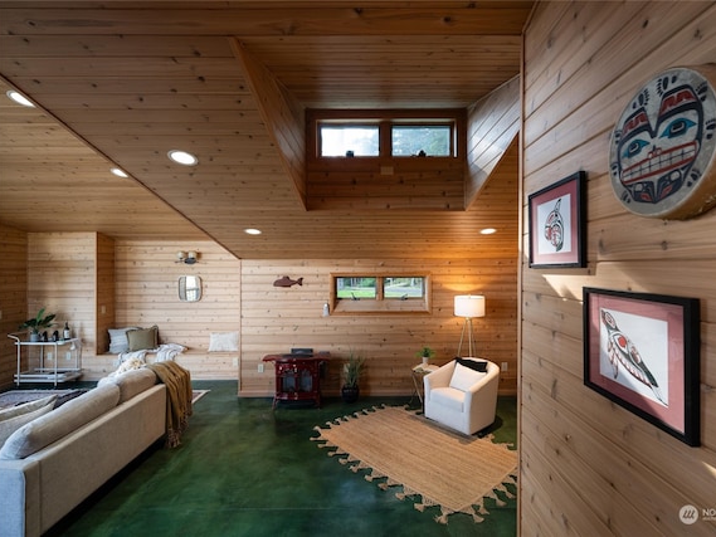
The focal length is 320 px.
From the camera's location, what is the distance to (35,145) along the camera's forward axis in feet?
11.8

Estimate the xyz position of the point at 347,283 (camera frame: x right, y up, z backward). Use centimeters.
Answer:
(-14, -23, -502)

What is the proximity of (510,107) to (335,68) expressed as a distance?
4.24ft

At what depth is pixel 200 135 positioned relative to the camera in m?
2.38

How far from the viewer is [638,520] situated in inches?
33.1

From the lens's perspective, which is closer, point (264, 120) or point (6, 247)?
point (264, 120)

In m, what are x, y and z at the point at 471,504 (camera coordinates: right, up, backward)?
(0.90, -1.86, -2.49)

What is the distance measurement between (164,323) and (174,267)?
101 centimetres

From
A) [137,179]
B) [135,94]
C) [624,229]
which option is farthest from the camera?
[137,179]

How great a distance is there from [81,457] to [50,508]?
0.32 m

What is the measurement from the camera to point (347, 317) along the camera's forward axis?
4.84 m

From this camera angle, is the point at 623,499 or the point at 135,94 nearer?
the point at 623,499

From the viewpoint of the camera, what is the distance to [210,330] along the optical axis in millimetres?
5792

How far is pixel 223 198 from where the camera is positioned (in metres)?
3.17

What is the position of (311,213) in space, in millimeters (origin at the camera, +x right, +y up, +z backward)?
(-484, 588, -3444)

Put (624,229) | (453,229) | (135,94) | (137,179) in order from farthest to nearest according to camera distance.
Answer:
1. (453,229)
2. (137,179)
3. (135,94)
4. (624,229)

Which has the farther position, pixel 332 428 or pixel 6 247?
pixel 6 247

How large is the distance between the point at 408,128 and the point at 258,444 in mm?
3711

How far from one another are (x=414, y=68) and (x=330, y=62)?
0.60 meters

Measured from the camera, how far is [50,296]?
18.3 feet

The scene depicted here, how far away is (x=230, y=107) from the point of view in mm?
2156

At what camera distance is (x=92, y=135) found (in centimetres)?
239

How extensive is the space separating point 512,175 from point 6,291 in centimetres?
739
